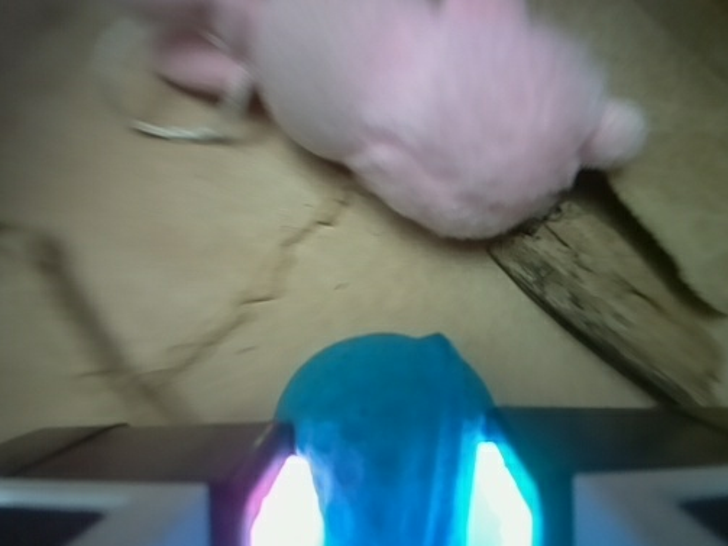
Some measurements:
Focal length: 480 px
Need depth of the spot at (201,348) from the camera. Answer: The depth is 0.102 metres.
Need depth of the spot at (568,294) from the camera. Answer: The depth is 0.104 metres.
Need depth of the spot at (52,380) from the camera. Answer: The depth is 0.098 metres.
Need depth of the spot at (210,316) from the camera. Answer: The depth is 0.103 metres.
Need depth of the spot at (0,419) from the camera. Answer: The depth is 0.096 metres.
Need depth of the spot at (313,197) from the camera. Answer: The depth is 0.108 metres.
